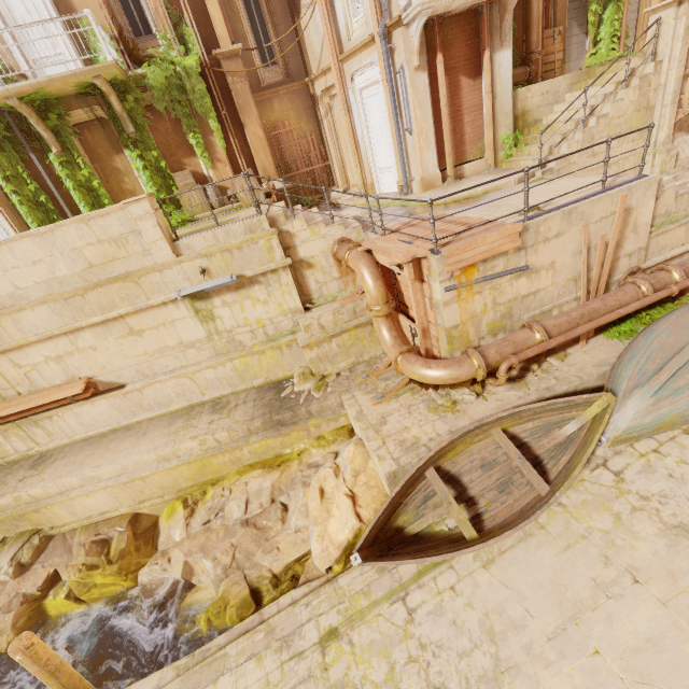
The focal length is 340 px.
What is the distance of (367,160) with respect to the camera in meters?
13.4

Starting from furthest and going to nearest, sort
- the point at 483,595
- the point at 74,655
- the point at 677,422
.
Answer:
1. the point at 74,655
2. the point at 677,422
3. the point at 483,595

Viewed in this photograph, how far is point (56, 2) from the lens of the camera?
33.4 ft

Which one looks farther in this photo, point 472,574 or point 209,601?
point 209,601

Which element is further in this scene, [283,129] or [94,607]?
[283,129]

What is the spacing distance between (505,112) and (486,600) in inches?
519

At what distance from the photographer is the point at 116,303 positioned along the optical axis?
909 centimetres

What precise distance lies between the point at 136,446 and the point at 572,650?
10.2 m

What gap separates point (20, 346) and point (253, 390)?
244 inches

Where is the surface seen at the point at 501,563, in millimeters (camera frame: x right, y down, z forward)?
(2673, 3739, 5879)

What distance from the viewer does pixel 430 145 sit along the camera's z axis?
434 inches

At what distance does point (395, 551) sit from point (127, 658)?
761cm

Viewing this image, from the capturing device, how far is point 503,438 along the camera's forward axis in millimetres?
6844

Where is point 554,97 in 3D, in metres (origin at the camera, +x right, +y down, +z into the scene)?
(7.07, -8.30, 11.57)

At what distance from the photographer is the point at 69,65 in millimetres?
10703

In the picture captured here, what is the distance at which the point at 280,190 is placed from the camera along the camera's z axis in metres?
12.9

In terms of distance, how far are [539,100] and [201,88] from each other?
1125 centimetres

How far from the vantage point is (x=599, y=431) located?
6113 millimetres

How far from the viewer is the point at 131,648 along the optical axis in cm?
860

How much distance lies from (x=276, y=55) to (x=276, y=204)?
761cm

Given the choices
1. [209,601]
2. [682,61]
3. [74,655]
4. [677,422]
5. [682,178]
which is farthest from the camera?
[682,178]

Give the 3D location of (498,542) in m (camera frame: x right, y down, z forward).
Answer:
(2.75, 3.52, 6.14)

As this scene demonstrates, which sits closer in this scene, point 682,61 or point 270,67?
point 682,61
